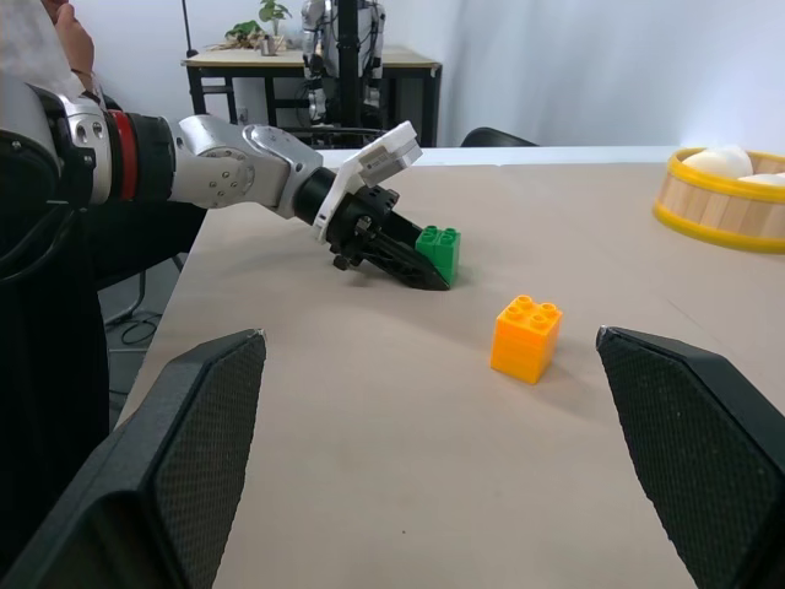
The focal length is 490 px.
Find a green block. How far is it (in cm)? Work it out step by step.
Location: (439, 246)
Opposite edges: (426, 228), (458, 262)
Size in pixels = √((458 − 426)² + (262 − 228)²) = 47 px
True size ≈ 3.7 cm
Depth = focal length × true size ÷ size in pixels = 490 × 3.7 ÷ 47 = 38.6 cm
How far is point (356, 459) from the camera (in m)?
0.24
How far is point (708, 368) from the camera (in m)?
0.07
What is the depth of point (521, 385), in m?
0.29
